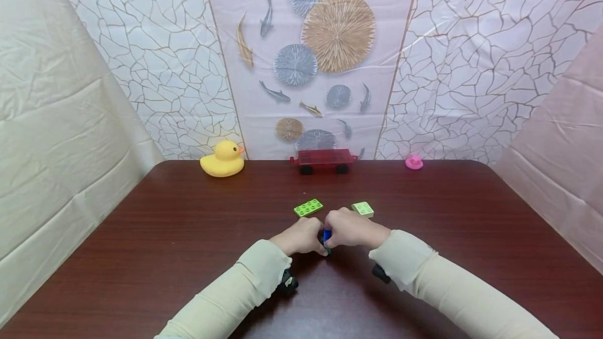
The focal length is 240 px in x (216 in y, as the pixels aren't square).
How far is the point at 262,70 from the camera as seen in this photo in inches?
21.83

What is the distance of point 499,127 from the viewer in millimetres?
630

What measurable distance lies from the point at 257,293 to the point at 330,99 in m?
0.48

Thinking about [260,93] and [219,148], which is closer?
[260,93]

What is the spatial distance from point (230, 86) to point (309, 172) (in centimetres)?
32.9

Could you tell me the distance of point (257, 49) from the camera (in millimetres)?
523

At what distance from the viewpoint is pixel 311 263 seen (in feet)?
1.52

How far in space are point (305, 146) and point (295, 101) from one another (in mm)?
161

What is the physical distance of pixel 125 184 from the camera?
0.65 metres

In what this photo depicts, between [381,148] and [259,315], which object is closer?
[259,315]

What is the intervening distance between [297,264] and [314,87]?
1.436 ft

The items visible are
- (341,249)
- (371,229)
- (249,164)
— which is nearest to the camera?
(371,229)

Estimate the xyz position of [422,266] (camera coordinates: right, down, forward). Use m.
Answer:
(0.156, 0.138, 0.314)

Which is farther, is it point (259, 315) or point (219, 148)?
point (219, 148)

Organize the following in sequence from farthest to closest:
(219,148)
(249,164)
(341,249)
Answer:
(249,164)
(219,148)
(341,249)

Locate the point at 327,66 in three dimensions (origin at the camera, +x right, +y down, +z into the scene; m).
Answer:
(0.058, -0.258, 0.541)

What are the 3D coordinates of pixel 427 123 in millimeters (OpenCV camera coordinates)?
(336, -136, 642)

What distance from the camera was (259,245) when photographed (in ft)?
1.24

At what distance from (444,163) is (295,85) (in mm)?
502

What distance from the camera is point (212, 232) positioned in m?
0.54

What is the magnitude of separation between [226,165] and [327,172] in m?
0.29

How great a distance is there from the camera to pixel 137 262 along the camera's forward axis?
47.2cm

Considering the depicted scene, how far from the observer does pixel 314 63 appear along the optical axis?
53.8 cm
